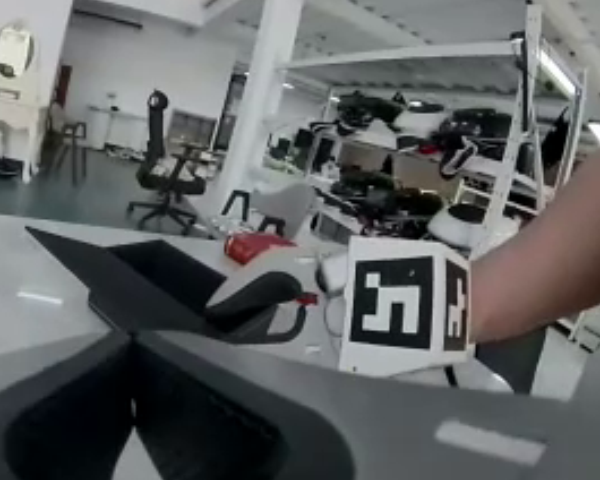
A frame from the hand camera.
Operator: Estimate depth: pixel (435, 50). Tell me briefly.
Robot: 1.48 m or so.
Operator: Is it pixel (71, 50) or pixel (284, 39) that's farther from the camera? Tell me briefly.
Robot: That would be pixel (71, 50).
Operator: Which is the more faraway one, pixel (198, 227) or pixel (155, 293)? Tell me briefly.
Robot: Pixel (198, 227) is farther.
